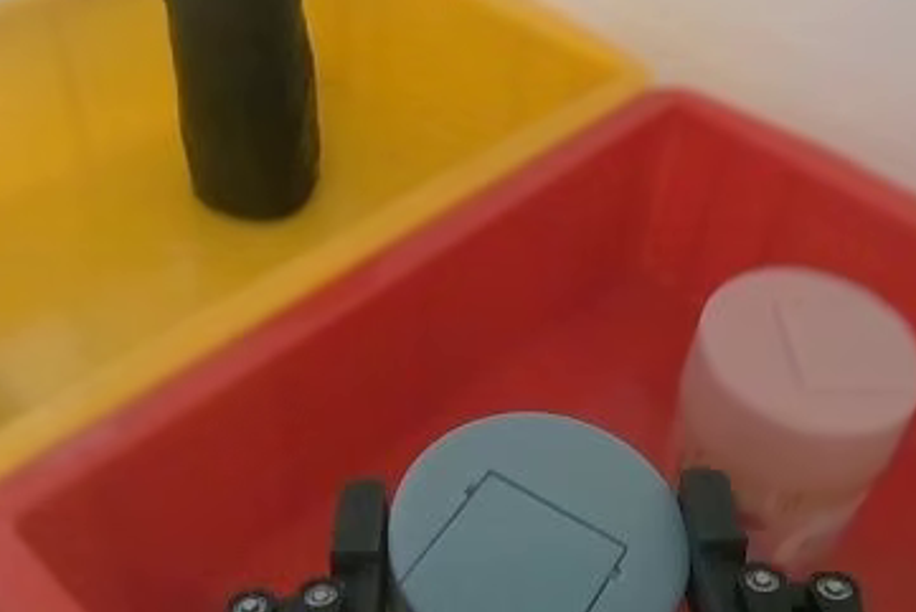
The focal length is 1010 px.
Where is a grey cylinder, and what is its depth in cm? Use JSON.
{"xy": [513, 554], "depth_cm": 16.5}
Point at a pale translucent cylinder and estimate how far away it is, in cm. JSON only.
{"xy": [805, 379], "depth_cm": 21.3}
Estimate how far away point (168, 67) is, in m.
0.380
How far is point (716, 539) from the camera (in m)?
0.158
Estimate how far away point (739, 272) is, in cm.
32.6
